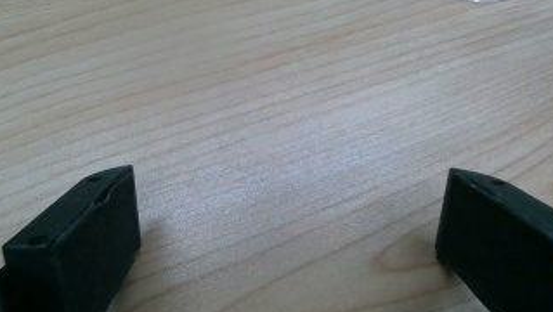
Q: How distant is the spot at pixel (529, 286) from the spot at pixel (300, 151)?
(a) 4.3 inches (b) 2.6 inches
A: b
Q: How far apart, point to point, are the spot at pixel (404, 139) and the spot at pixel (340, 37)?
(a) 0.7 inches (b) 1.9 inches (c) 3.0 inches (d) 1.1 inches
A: b
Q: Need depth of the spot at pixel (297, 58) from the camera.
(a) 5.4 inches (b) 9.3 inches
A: a
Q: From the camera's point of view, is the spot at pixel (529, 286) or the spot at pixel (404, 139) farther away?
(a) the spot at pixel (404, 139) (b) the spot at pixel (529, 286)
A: a
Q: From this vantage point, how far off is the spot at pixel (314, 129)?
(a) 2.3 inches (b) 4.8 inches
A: b
